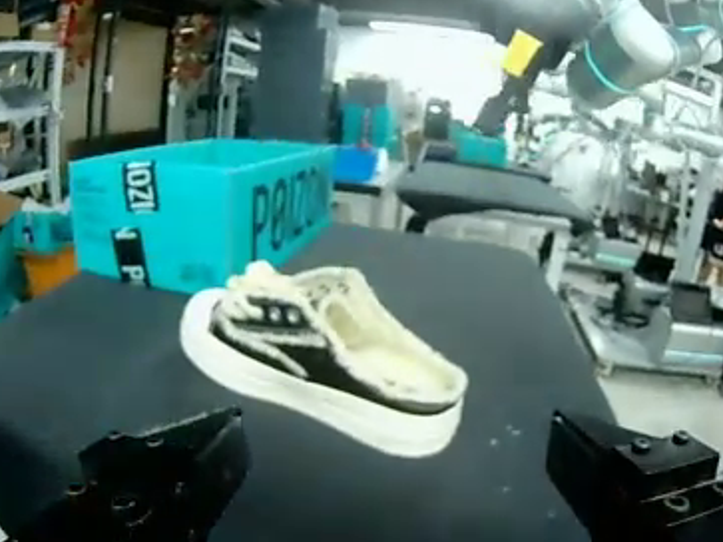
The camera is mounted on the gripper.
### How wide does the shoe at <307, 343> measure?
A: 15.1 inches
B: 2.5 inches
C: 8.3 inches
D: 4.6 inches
D

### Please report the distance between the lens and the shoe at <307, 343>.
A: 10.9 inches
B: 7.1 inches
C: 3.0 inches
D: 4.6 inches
A

